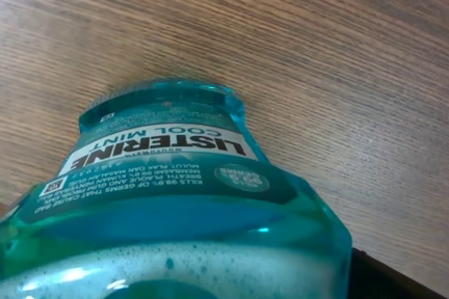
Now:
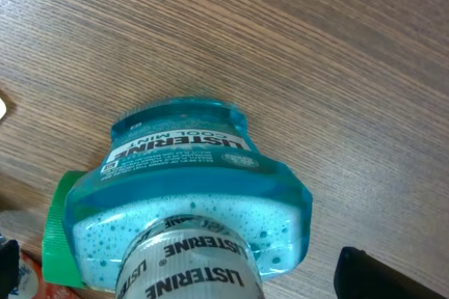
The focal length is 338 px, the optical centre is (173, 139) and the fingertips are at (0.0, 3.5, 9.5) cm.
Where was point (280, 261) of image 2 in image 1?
out of view
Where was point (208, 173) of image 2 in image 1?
[194, 206]
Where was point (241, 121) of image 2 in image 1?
[238, 110]
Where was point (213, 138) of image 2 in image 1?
[203, 137]
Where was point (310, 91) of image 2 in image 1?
[314, 64]
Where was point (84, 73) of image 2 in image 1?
[43, 66]
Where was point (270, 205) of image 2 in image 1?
[288, 260]
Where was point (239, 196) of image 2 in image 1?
[241, 248]
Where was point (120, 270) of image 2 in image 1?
out of view
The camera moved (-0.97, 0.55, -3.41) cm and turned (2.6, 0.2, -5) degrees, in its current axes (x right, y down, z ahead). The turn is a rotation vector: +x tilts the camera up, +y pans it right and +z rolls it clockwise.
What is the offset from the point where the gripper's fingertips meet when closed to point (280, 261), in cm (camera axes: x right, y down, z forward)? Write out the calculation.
Same point in image 1: out of view, so can't triangulate
Depth by eye ≈ 9.3 cm
Right of the camera = (x − centre x) × depth ÷ focal length = (280 − 173) × 9.3 ÷ 338 = 2.9 cm
Down from the camera = (y − centre y) × depth ÷ focal length = (261 − 139) × 9.3 ÷ 338 = 3.4 cm
Offset = (right, down, depth) − fingertips = (2.9, 3.4, 9.3) − (0.0, 3.5, 9.5) = (2.9, -0.1, -0.2) cm
Between the fingers? maybe
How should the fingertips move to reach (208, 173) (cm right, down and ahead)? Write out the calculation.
Same point in image 1: (194, 206)
Lens distortion: small
Without the rotation = (194, 206) rotated by (-2.6, -0.2, 5) degrees = (186, 224)
Shift in y = 224 − 173 = 51 px
Pixels from centre = 224 − 139 = 85 px
Depth = (focal length × move down − pixels from centre × move ahead) ÷ shift = (338 × 0.55 − 85 × (-3.41)) ÷ 51 = (185.9 − (-289.85)) ÷ 51 = 475.75 ÷ 51 = 9.3 cm
Right of the camera = (x − centre x) × depth ÷ focal length = (208 − 173) × 9.3 ÷ 338 = 1.0 cm
Down from the camera = (y − centre y) × depth ÷ focal length = (173 − 139) × 9.3 ÷ 338 = 0.9 cm
Offset = (right, down, depth) − fingertips = (1.0, 0.9, 9.3) − (0.0, 3.5, 9.5) = (1.0, -2.6, -0.2) cm
Between the fingers? no
